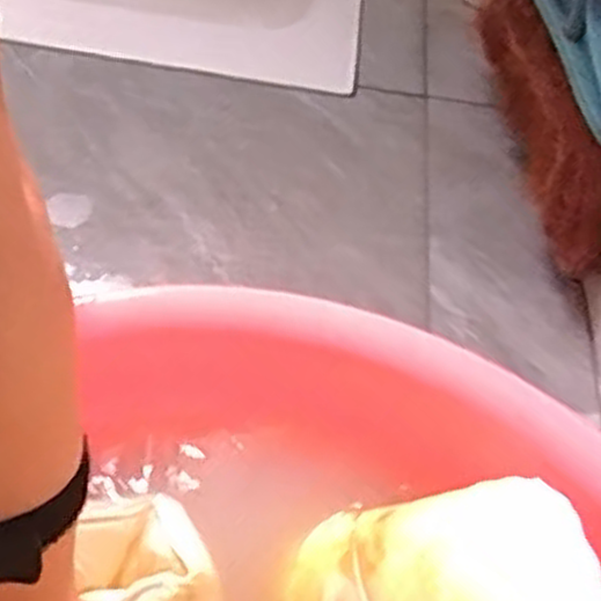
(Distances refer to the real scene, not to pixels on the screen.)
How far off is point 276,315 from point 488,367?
4.23 inches

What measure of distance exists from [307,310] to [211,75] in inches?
19.28

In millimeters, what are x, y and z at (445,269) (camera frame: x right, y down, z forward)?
(121, -28, 744)

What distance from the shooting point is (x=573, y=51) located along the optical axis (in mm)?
698

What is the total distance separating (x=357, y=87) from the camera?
876mm

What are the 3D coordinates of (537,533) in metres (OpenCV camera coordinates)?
(0.097, 0.095, 0.380)

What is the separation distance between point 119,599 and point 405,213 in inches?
18.47

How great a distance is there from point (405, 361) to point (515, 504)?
83 mm

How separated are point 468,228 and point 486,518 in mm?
409

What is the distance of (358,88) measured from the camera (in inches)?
34.48

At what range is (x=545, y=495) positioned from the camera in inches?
15.80

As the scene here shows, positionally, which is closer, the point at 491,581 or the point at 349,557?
the point at 491,581

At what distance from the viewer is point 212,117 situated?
82.1cm

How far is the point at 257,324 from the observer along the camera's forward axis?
1.462ft

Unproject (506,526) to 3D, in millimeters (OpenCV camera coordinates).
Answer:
(85, 93, 384)

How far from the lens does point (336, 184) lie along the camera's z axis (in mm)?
791

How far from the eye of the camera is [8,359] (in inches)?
9.09

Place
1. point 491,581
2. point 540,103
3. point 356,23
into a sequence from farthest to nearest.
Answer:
point 356,23 > point 540,103 > point 491,581

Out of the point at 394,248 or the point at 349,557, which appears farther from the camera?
the point at 394,248

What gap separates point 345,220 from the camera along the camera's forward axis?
765mm

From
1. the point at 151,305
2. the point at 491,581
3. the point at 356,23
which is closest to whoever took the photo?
the point at 491,581

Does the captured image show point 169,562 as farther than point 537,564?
Yes

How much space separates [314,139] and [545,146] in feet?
0.696
